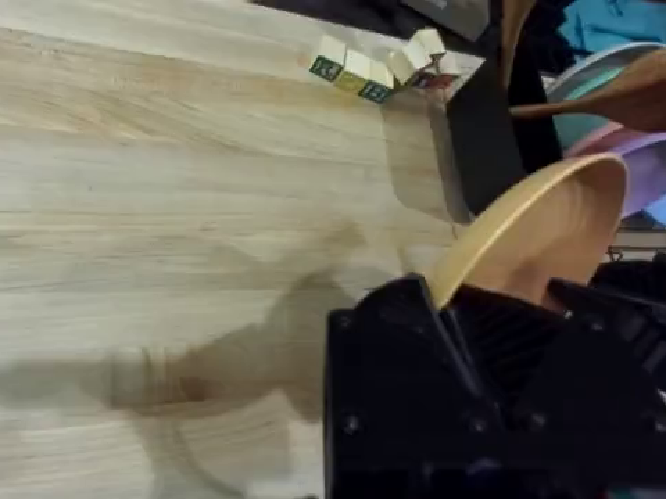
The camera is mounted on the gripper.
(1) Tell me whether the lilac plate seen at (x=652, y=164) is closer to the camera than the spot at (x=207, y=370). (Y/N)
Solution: N
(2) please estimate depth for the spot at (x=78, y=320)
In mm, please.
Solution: about 383 mm
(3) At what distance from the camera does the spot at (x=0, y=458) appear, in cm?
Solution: about 33.7 cm
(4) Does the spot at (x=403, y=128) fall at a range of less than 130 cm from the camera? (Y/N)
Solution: Y
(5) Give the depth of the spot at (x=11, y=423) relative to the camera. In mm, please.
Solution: about 346 mm
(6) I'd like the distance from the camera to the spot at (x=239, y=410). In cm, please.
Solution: about 41.6 cm
